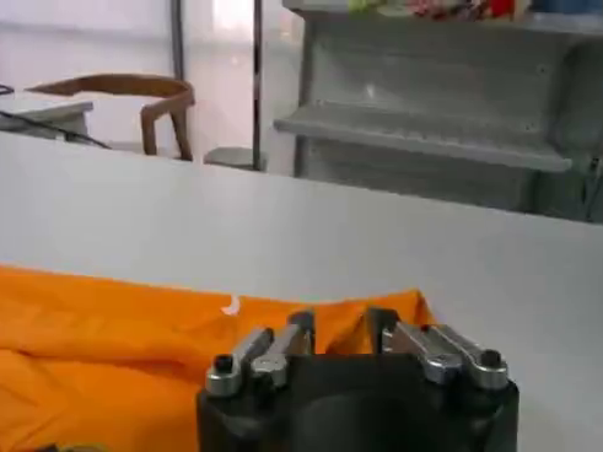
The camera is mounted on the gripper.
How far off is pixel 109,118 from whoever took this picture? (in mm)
2161mm.
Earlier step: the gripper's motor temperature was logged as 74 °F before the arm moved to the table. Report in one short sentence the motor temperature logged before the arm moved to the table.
The logged motor temperature was 74 °F.
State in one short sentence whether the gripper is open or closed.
The gripper is open.
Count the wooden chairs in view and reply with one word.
One
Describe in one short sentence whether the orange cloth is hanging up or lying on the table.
The orange cloth is lying on the table.
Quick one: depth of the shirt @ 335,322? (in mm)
307mm.
